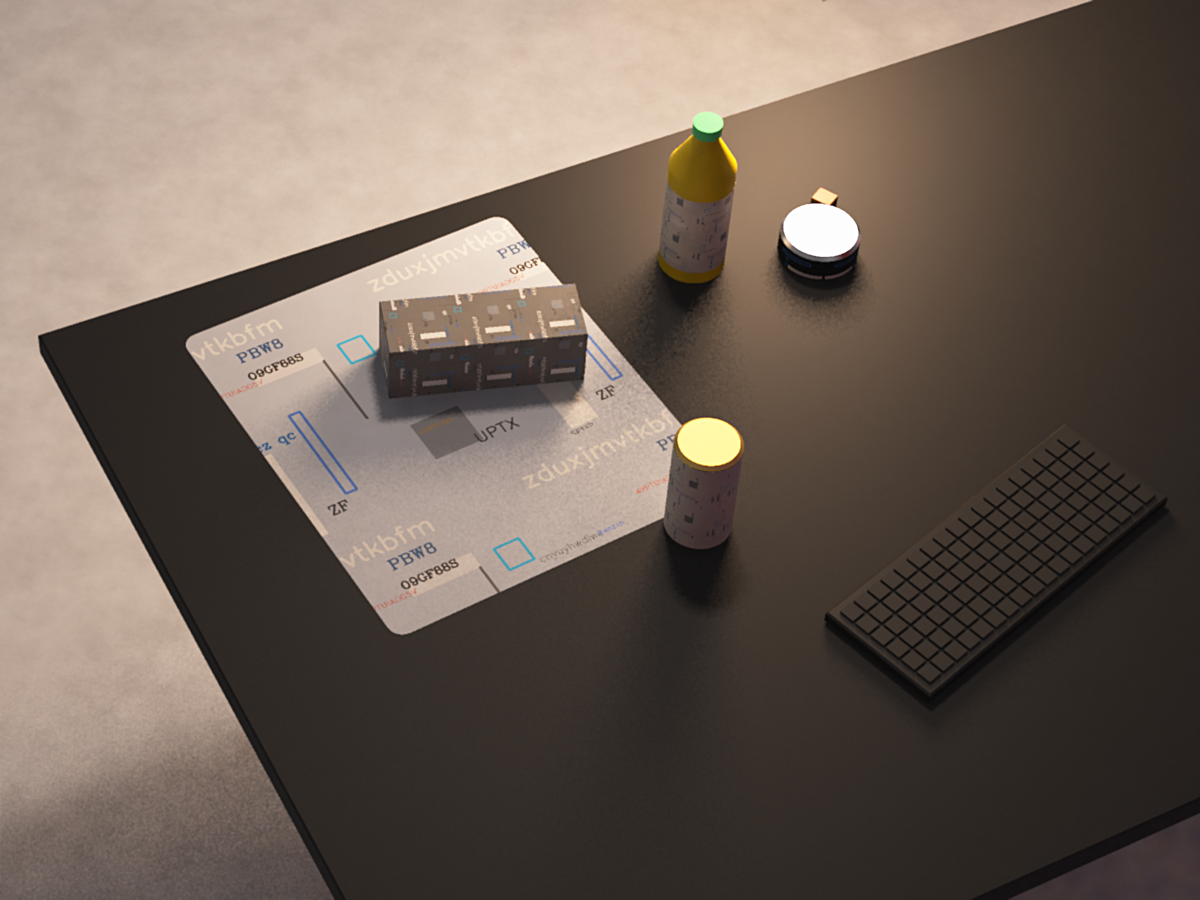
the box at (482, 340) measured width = 0.10 m
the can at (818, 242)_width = 0.08 m
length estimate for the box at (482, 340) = 0.20 m
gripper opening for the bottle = 0.07 m
